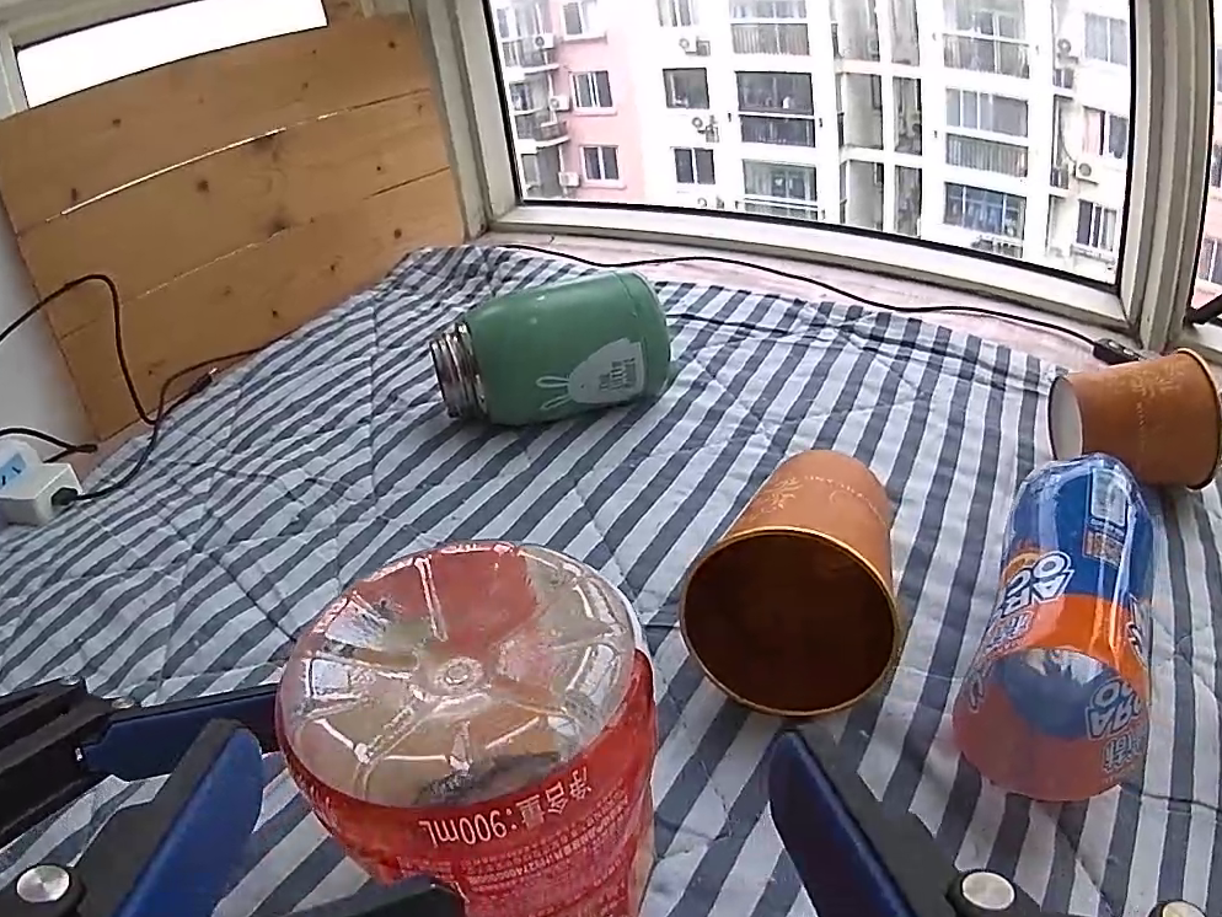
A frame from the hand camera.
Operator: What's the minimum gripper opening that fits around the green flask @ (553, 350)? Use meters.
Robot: approximately 0.075m
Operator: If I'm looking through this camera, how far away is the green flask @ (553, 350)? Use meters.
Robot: approximately 0.397m
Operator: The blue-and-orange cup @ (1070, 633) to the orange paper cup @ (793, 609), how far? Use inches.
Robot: approximately 4.0in
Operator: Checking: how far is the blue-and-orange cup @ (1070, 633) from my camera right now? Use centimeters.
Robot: approximately 17.2cm
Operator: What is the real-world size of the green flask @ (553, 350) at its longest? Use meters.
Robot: approximately 0.130m
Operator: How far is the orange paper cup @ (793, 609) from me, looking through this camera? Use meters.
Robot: approximately 0.255m
